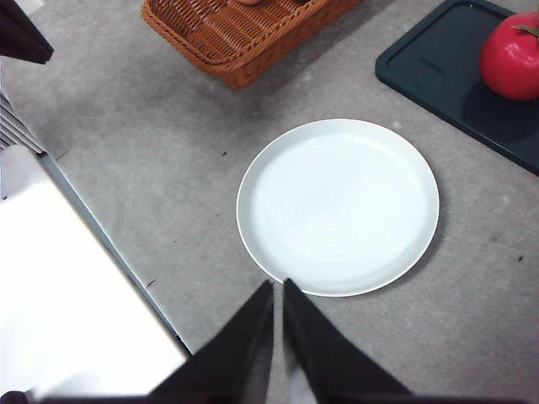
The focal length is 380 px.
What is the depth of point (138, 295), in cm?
36.7
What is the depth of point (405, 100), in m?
0.412
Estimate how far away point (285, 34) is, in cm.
44.2
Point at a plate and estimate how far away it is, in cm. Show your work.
Pixel: (337, 206)
Edges: (236, 222), (438, 193)
Apparent size = √((438 - 236)² + (222 - 193)²) = 204 px
True size ≈ 18.5 cm
Depth = focal length × true size / apparent size = 380 × 18.5 / 204 = 34.5 cm
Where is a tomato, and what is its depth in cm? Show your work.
Pixel: (511, 57)
Edges: (509, 17), (509, 98)
Apparent size = 98 - 17 = 81 px
True size ≈ 7.2 cm
Depth = focal length × true size / apparent size = 380 × 7.2 / 81 = 33.8 cm
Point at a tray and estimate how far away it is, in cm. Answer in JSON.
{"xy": [437, 71], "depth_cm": 41.7}
